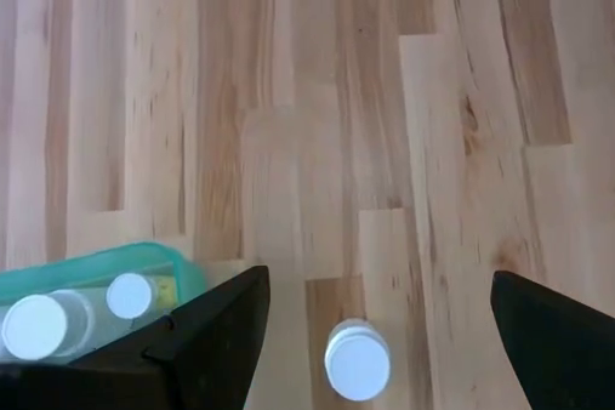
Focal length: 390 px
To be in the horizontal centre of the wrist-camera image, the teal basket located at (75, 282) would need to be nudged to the right.
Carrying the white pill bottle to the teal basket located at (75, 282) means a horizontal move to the left in the frame.
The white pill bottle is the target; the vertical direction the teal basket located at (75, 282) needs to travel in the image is down.
